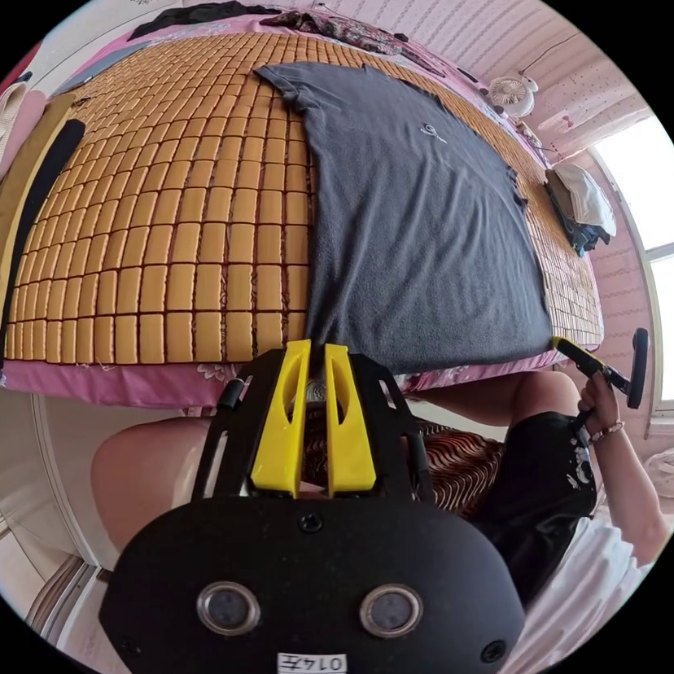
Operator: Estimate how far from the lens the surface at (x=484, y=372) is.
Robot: 29.2 centimetres
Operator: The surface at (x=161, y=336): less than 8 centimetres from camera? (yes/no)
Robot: no
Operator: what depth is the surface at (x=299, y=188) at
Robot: 19.2 centimetres
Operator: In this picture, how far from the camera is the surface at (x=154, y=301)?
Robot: 13.9 centimetres
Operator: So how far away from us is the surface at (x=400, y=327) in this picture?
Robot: 20.8 centimetres
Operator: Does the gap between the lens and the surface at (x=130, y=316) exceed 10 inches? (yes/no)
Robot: no
